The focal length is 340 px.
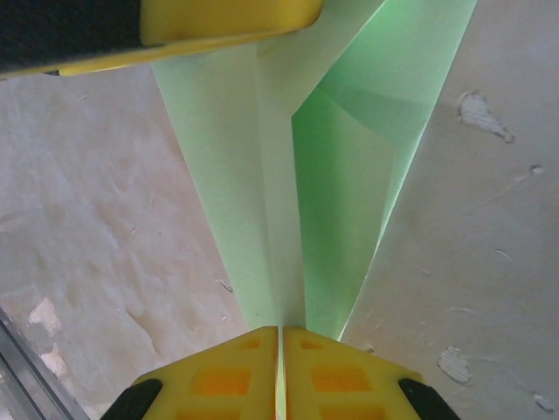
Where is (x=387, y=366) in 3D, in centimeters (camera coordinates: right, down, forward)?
(2.2, 3.1, 6.9)

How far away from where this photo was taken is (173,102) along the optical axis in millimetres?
117

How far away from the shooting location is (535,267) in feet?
0.218

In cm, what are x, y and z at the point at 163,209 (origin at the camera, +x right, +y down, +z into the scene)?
(-4.3, -0.2, 12.7)

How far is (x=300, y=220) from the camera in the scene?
3.75 inches

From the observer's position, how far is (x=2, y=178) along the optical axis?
21.0 cm

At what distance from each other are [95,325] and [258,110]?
13.9 cm

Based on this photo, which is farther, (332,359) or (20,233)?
(20,233)

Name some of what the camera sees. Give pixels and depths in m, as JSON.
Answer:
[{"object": "green paper", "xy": [263, 201], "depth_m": 0.101}]

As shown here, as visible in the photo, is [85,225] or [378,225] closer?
[378,225]

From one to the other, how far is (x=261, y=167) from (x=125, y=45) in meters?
0.058

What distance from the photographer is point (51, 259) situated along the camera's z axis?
0.186 meters

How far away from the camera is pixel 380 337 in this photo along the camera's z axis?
0.283ft

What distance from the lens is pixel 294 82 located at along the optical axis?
8.9 cm

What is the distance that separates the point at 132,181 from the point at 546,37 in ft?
0.430

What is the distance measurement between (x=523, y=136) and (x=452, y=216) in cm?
2.0

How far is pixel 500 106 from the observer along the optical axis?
0.066m

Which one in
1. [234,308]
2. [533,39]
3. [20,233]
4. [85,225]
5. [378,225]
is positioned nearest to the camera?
[533,39]
